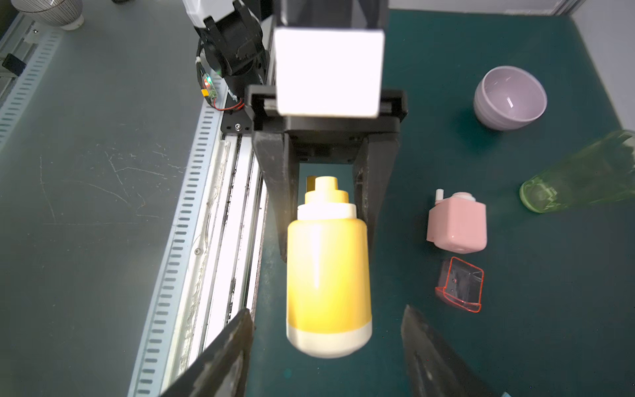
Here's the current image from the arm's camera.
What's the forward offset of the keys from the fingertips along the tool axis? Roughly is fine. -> Not visible
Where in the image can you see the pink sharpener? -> (457,223)
